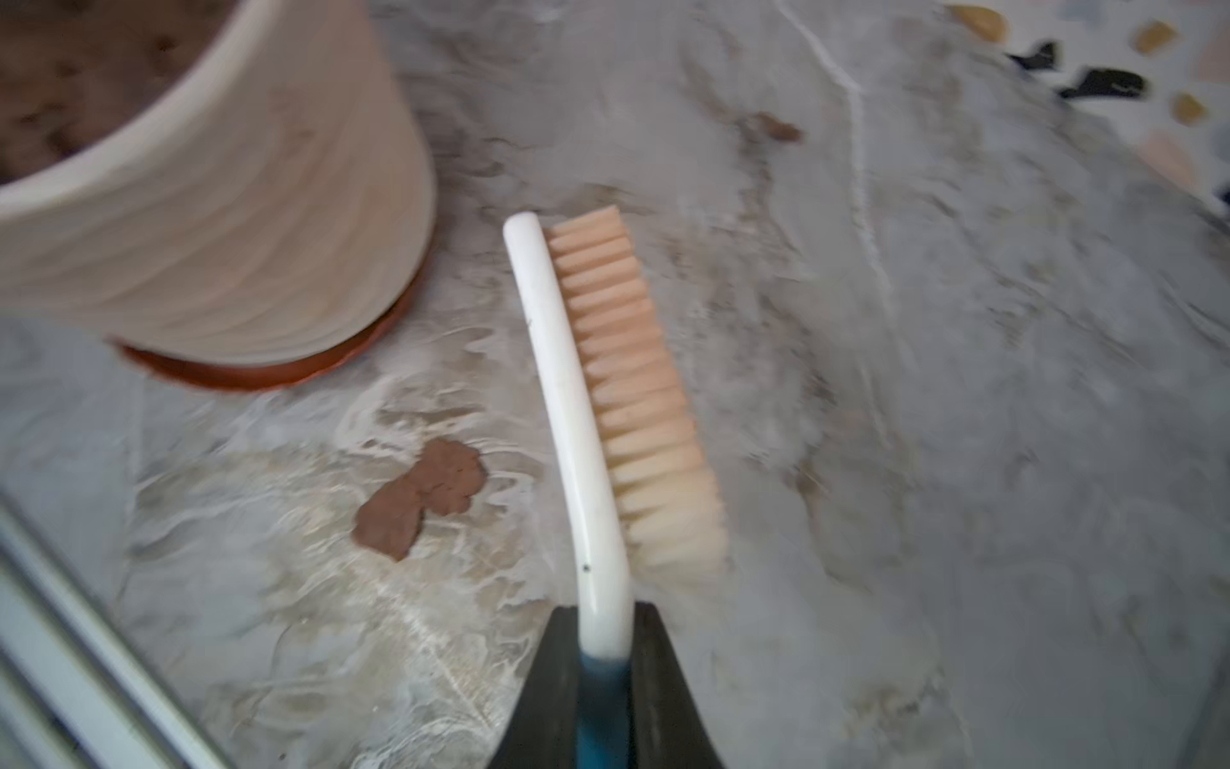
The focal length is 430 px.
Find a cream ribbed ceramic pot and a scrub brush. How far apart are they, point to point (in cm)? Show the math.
Cream ribbed ceramic pot: at (228, 236), depth ≈ 15.2 cm
Scrub brush: at (617, 364), depth ≈ 9.3 cm
Offset across the image ≈ 14.3 cm
Depth offset = 15.2 - 9.3 = 5.9 cm
Distance = sqrt(offset across the image^2 + depth offset^2) = sqrt(14.3^2 + 5.9^2) = 15.5 cm
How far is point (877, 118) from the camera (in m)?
0.339
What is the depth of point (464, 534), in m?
0.263
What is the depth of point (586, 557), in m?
0.075
